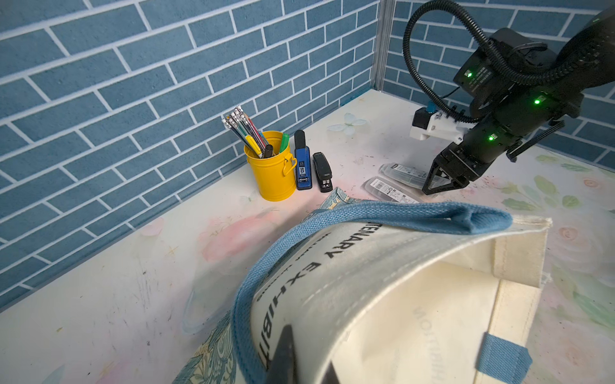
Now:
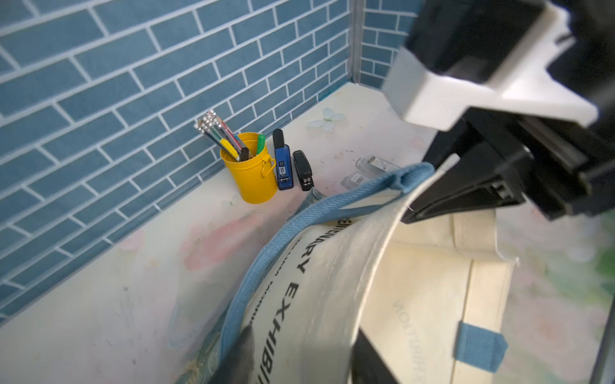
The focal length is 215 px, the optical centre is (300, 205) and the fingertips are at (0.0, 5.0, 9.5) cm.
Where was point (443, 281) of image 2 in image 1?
[469, 291]
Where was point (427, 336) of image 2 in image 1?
[449, 345]
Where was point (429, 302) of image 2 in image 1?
[454, 311]
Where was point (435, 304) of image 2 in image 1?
[460, 314]
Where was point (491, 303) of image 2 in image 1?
[519, 317]
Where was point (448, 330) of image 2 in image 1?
[472, 340]
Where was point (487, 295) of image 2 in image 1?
[515, 308]
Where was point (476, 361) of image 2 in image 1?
[499, 373]
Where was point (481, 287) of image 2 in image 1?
[509, 299]
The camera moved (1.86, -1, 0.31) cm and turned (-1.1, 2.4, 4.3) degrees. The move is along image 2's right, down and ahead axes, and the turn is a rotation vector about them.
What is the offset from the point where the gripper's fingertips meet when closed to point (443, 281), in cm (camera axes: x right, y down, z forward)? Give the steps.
Match in image 1: (469, 291)
Lens distortion: small
Without the rotation = (469, 291) rotated by (1.1, -2.4, -4.3) degrees = (459, 272)
Shift in x = 459 − 443 = 16 px
Pixels from centre = 459 − 300 = 159 px
Depth = (focal length × move right − pixels from centre × move ahead) / shift = (215 × 1.86 − 159 × 0.31) / 16 = (399.9 − 49.29) / 16 = 350.61 / 16 = 21.9 cm
Right of the camera ≈ 14.6 cm
Down from the camera ≈ 7.2 cm
From the fingertips = (right, down, depth) − fingertips = (14.6, 7.2, 21.9) − (0.0, 5.0, 9.5) = (14.6, 2.2, 12.4) cm
Between the fingers? no
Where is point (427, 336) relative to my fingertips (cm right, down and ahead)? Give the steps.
Match in image 1: (449, 345)
Lens distortion: small
Without the rotation = (449, 345) rotated by (1.1, -2.4, -4.3) degrees = (444, 325)
Shift in x = 444 − 427 = 17 px
Pixels from centre = 444 − 300 = 144 px
Depth = (focal length × move right − pixels from centre × move ahead) / shift = (215 × 1.86 − 144 × 0.31) / 17 = (399.9 − 44.64) / 17 = 355.26 / 17 = 20.9 cm
Right of the camera ≈ 12.4 cm
Down from the camera ≈ 11.9 cm
From the fingertips = (right, down, depth) − fingertips = (12.4, 11.9, 20.9) − (0.0, 5.0, 9.5) = (12.4, 6.9, 11.4) cm
Between the fingers? no
